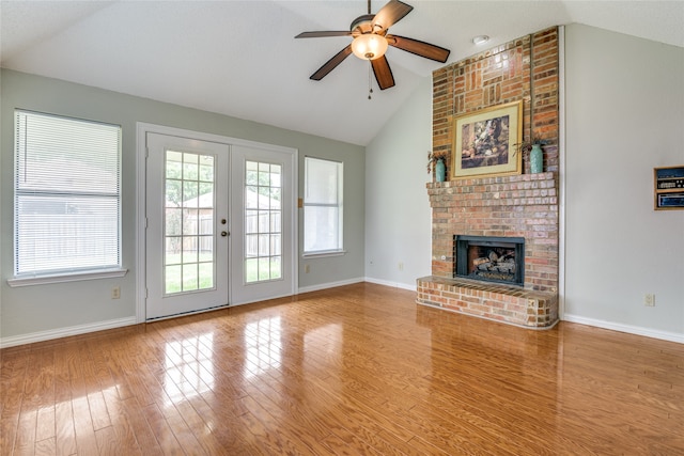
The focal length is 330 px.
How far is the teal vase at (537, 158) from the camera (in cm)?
372.5
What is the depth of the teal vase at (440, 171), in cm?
463.7
